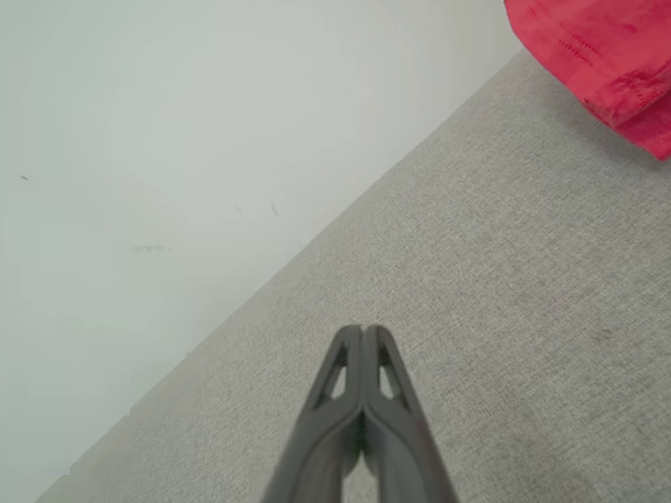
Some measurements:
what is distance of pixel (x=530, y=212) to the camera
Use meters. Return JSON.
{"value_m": 0.219}
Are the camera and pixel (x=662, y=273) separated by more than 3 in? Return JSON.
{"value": true}
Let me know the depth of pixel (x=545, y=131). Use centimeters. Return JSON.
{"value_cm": 25.3}
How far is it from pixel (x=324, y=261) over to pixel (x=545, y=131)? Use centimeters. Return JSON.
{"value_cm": 17.6}
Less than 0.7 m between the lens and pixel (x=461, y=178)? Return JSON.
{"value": true}
